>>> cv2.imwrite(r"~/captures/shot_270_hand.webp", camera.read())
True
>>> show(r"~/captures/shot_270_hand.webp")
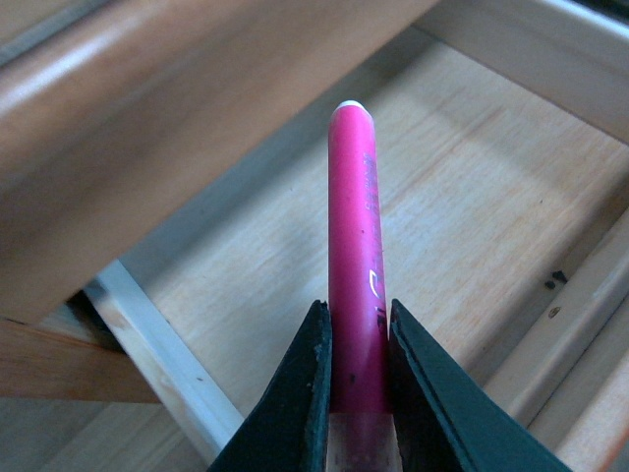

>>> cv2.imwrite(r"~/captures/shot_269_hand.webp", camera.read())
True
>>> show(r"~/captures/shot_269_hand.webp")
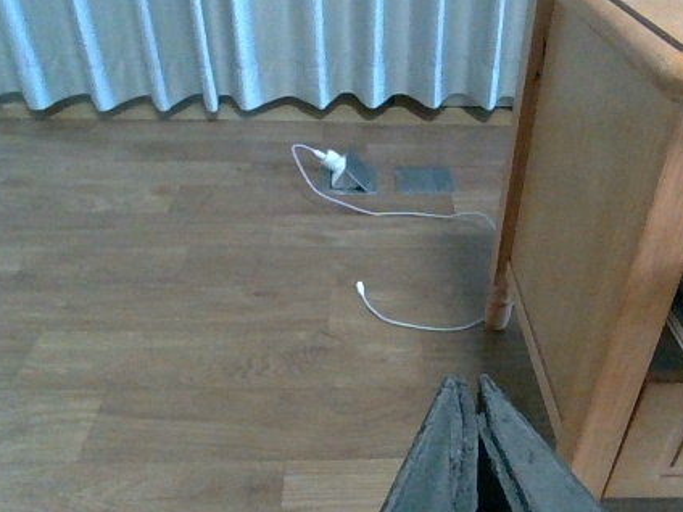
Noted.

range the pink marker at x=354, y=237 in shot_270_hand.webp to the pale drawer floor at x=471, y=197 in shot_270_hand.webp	21.1 centimeters
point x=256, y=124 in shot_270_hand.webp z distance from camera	17.5 centimeters
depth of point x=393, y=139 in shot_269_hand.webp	155.6 centimeters
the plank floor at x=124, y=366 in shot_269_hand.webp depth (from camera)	90.4 centimeters
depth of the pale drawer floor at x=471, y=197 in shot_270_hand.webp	28.8 centimeters
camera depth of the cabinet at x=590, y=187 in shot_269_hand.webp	51.0 centimeters
